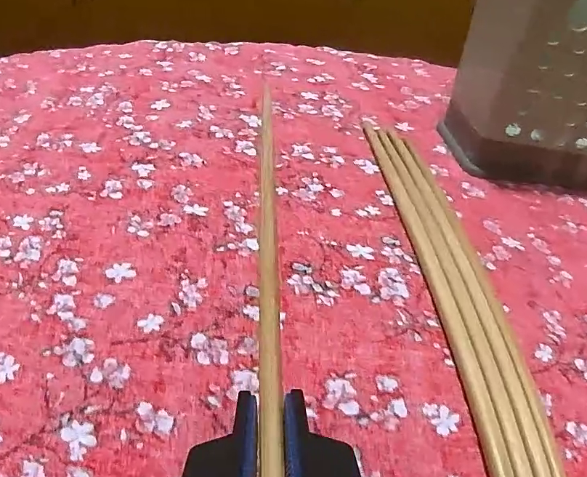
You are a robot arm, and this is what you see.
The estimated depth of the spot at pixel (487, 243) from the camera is 19 cm.
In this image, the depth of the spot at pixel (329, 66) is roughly 31 cm.
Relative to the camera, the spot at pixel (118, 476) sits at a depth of 10 cm.
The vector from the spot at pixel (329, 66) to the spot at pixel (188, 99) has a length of 11 cm.
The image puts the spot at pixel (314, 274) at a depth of 17 cm.
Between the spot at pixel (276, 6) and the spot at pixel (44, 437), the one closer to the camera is the spot at pixel (44, 437).
